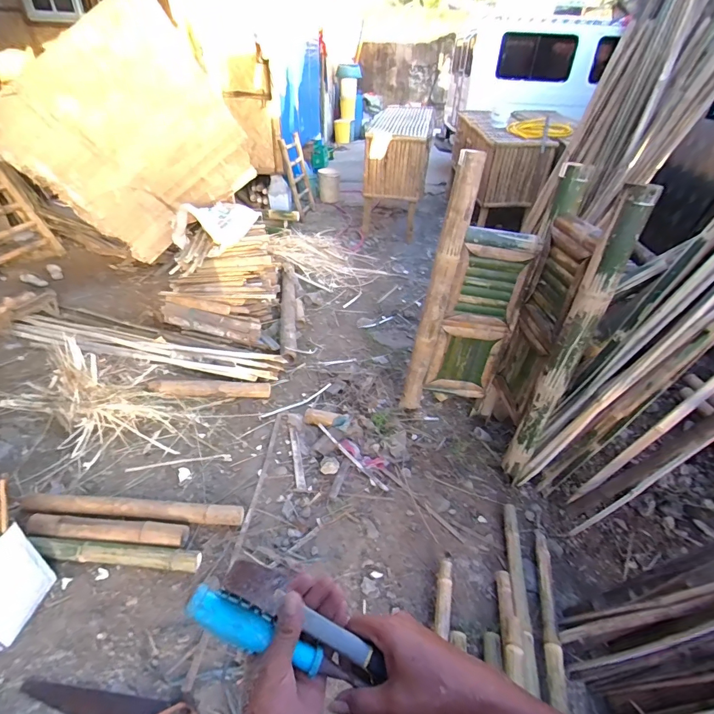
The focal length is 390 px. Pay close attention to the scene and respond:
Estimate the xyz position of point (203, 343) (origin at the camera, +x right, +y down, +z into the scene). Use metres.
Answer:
(-1.033, -0.094, 2.623)

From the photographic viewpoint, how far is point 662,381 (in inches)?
58.24

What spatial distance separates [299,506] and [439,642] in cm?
143.0

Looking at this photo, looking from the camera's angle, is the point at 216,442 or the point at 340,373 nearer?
the point at 216,442

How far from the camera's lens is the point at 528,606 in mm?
1379

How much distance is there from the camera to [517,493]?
6.120ft

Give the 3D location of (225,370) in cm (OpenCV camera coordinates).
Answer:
(-78.9, 8.1, 234.8)

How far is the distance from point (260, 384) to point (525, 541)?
60.75 inches

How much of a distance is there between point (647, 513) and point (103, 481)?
2460 millimetres

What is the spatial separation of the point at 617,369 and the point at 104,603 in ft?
6.876

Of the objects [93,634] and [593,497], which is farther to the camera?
[593,497]

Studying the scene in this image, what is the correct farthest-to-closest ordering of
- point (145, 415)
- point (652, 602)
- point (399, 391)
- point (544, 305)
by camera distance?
point (399, 391) > point (145, 415) > point (544, 305) > point (652, 602)

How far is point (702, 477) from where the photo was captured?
80.14 inches

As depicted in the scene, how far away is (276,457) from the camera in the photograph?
1926 millimetres

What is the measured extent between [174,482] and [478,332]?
157.6 cm

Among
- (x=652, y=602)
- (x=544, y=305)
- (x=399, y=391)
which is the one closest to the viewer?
(x=652, y=602)

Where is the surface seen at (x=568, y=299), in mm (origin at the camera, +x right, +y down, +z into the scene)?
(789, -214, 1459)

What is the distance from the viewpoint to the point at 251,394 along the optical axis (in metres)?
2.254

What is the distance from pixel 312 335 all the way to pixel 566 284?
6.072ft

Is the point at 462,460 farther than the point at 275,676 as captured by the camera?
Yes

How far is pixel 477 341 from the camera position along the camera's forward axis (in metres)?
1.933

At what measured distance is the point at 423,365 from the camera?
203.0cm

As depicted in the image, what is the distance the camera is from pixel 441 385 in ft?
6.817
